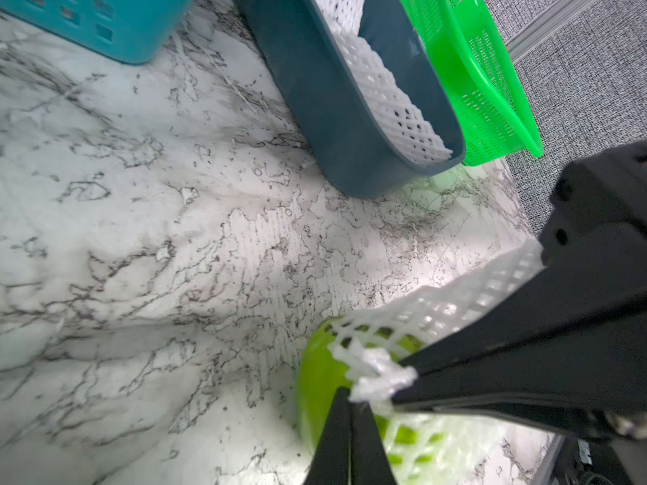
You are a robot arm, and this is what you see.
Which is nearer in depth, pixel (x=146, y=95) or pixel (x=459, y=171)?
Pixel (x=146, y=95).

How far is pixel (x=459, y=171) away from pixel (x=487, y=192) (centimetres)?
Around 9.0 centimetres.

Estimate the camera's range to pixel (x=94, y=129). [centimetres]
Around 12.7 centimetres.

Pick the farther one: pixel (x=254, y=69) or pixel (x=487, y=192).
Pixel (x=487, y=192).

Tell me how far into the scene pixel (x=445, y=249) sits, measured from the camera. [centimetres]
Around 28.4 centimetres.

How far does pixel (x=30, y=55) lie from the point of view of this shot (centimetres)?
Around 12.3 centimetres.

